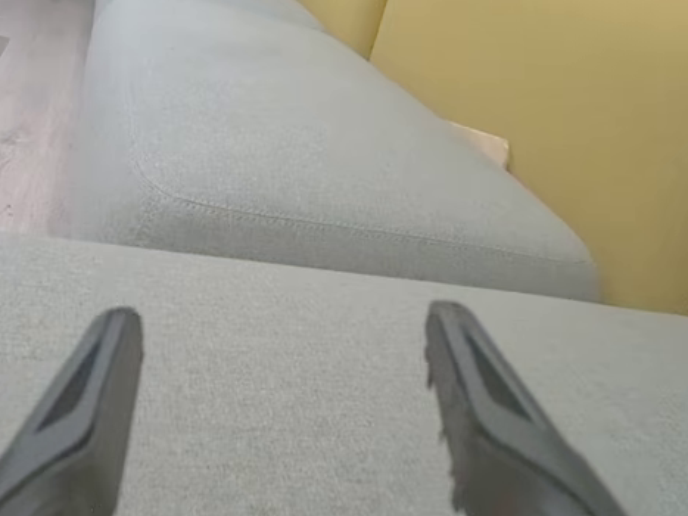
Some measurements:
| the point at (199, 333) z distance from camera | 370 millimeters |
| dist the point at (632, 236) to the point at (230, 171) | 487 millimeters |
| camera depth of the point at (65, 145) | 1549 millimeters |
